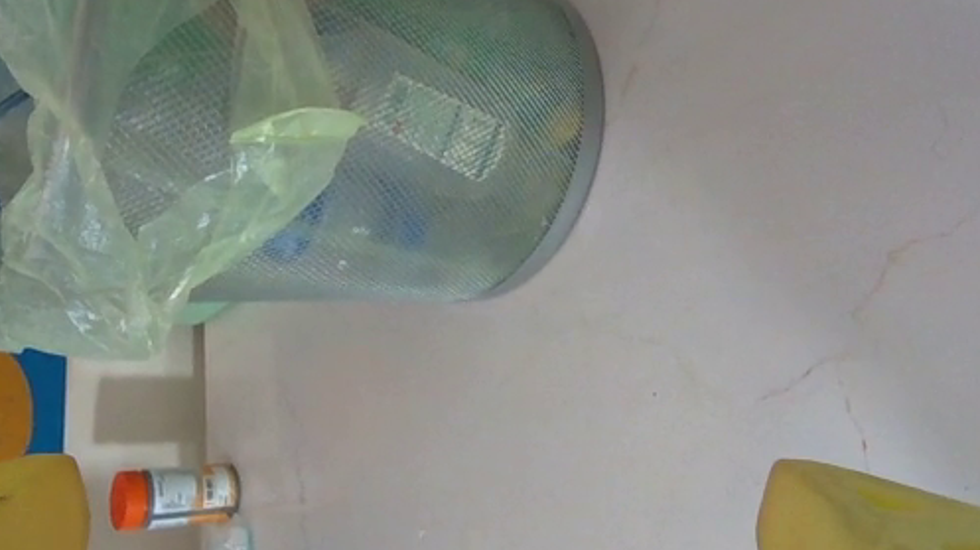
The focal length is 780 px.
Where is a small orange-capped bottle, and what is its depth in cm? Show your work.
Position in the image: (150, 499)
Endpoints: (112, 501), (240, 494)
Size in pixels = sqrt((240 - 112)^2 + (501 - 494)^2) = 128 px
Physical size ≈ 11.5 cm
Distance from the camera = focal length * physical size / size in pixels = 780 * 11.5 / 128 = 70.1 cm
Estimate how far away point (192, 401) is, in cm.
89.1
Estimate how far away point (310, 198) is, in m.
0.321
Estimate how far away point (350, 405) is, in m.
0.607
